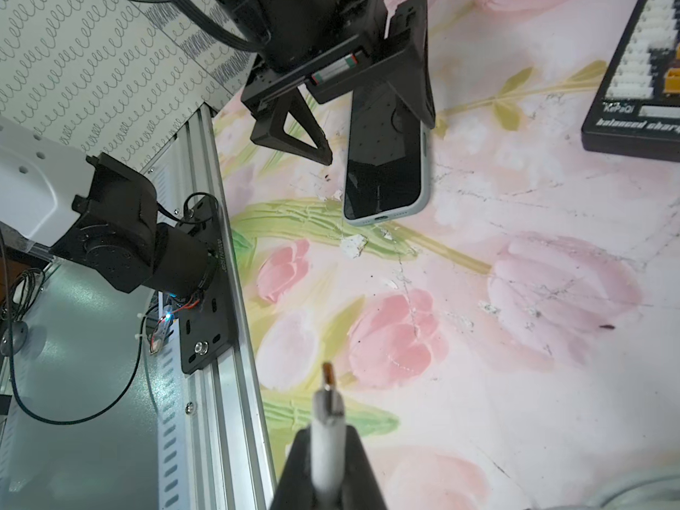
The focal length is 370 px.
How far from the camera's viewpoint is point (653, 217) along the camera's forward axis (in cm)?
20.1

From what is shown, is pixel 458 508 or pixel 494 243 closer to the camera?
pixel 458 508

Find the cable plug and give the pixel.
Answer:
[327, 412]

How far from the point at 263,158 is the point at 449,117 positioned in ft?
0.731

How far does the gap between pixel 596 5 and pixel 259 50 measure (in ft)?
0.782

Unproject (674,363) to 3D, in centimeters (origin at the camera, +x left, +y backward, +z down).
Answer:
(-15.3, -17.8, 4.6)

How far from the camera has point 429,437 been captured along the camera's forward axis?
0.224 m

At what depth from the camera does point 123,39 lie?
1.590ft

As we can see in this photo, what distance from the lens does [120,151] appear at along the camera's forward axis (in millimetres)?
594

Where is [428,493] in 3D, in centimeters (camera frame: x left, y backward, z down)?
(-4.9, -21.4, 12.4)

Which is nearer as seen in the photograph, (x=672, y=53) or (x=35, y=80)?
(x=672, y=53)

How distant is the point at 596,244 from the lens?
0.692ft

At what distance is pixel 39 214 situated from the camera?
0.268 meters

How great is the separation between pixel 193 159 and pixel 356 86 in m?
0.385

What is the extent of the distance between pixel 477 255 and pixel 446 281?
2.6 centimetres

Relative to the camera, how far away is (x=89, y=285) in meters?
0.576

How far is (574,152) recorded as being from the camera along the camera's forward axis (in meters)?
0.234

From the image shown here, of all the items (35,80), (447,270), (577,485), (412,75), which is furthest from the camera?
(35,80)
